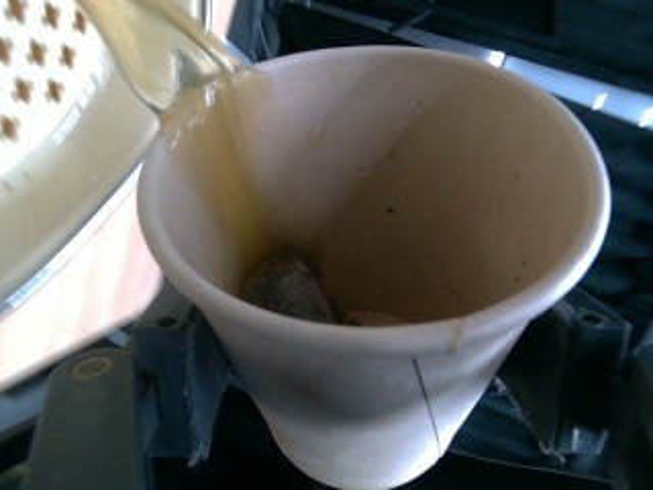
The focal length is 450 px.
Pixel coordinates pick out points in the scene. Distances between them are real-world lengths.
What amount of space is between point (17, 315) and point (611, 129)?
89.71 inches

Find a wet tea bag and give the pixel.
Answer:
(288, 284)

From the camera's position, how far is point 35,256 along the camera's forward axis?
11.9 centimetres

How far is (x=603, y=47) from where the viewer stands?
179.0 cm

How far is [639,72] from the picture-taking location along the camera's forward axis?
5.955 ft

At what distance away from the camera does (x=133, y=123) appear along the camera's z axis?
0.145m

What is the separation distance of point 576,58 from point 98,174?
84.55 inches

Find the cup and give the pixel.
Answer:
(376, 254)

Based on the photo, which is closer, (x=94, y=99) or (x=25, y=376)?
(x=94, y=99)

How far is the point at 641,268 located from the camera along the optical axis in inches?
80.67

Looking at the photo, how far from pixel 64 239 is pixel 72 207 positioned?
0.036ft

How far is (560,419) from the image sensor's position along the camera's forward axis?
2.96 inches

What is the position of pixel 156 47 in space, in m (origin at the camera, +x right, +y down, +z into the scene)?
(-0.054, -0.062, 0.139)

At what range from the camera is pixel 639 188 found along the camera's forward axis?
6.666ft

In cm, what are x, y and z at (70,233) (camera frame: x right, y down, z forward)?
(-7.5, -0.3, 12.8)

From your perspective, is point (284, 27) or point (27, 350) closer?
point (27, 350)

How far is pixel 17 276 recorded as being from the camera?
0.114 meters

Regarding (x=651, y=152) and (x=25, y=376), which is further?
(x=651, y=152)

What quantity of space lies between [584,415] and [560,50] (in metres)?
2.142
